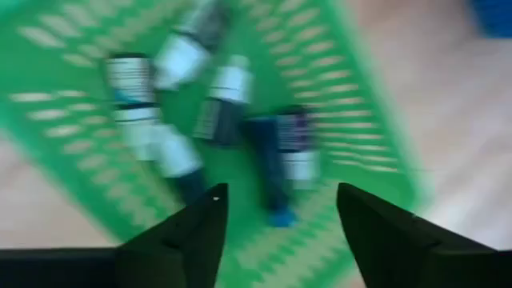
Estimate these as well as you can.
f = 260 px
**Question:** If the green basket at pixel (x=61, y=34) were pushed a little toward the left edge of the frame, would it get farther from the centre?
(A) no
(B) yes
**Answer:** (B)

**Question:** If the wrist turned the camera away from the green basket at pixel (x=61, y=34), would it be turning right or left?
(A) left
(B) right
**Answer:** (B)

